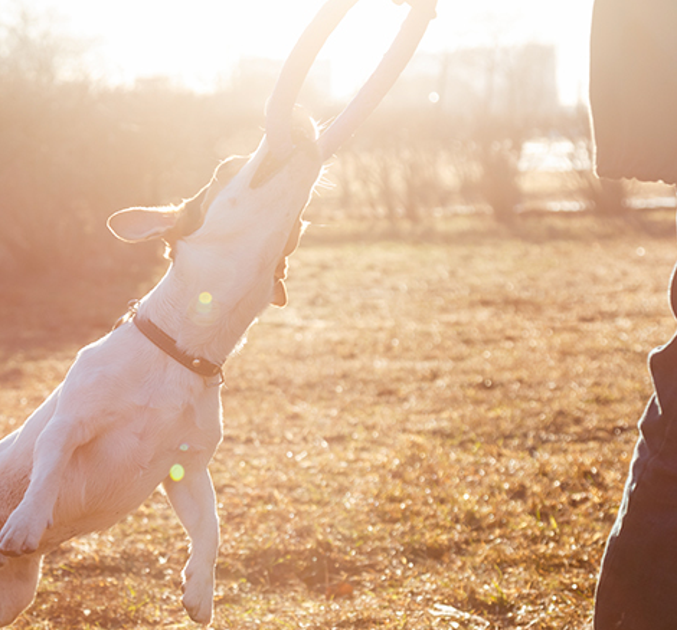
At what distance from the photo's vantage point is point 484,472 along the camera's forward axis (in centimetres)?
484

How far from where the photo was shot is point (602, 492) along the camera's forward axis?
14.7ft

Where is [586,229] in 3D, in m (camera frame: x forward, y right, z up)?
(16.71, 4.31, 1.48)

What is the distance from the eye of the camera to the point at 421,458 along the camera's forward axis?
16.6 ft

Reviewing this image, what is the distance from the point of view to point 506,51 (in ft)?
104

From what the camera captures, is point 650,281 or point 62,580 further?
point 650,281

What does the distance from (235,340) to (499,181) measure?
52.9 feet

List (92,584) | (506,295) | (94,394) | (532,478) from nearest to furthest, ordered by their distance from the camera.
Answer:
(94,394)
(92,584)
(532,478)
(506,295)

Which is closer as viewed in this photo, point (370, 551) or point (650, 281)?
point (370, 551)

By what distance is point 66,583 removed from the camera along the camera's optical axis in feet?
11.9

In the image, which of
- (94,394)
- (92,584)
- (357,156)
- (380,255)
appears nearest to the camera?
(94,394)

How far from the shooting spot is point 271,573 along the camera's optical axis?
12.4ft

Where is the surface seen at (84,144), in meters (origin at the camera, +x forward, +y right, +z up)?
(11.26, -3.04, 2.04)

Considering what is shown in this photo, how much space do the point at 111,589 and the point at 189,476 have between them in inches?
41.7

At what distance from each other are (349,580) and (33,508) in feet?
5.41

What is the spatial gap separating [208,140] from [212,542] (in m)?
11.4

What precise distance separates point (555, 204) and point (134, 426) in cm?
1791

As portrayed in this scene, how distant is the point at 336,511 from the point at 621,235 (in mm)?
12742

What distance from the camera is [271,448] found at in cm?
543

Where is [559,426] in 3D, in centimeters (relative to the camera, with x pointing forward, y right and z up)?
(566, 131, -67)

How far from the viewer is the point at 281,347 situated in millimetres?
8137

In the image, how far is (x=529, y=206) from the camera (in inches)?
780

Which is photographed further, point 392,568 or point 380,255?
point 380,255
